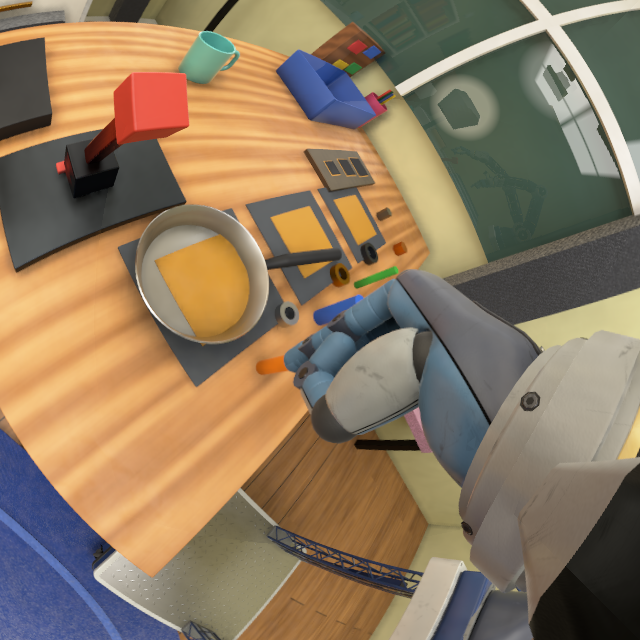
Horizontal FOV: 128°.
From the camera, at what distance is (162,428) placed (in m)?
0.265

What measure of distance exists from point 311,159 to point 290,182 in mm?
120

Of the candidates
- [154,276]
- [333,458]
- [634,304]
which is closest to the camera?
[154,276]

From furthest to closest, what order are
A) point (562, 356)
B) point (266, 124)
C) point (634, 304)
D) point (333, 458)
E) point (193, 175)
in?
point (333, 458)
point (634, 304)
point (266, 124)
point (193, 175)
point (562, 356)

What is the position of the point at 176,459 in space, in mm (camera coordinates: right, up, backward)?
(-159, -155, -265)

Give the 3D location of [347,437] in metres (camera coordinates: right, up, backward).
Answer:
(0.009, -0.040, -0.092)

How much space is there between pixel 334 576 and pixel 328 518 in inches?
16.45

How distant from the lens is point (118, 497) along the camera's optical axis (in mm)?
204

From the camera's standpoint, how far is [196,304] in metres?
0.328

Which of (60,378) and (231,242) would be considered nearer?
(60,378)

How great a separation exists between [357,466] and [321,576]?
0.704 metres

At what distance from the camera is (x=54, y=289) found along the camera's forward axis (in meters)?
0.207

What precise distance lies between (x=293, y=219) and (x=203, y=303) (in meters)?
0.247

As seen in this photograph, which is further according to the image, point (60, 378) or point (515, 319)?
point (515, 319)

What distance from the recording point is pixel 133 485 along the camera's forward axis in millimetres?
221

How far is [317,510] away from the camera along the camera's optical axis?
4.094 feet

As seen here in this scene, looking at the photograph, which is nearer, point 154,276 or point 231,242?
point 154,276

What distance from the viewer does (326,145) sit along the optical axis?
68.0 centimetres

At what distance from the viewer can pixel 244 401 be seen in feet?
1.149

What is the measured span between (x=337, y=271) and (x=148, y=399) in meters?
0.388

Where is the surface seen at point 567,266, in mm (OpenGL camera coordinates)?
(755, 163, -637)

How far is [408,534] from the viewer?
1756 millimetres

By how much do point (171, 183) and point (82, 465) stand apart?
357 mm
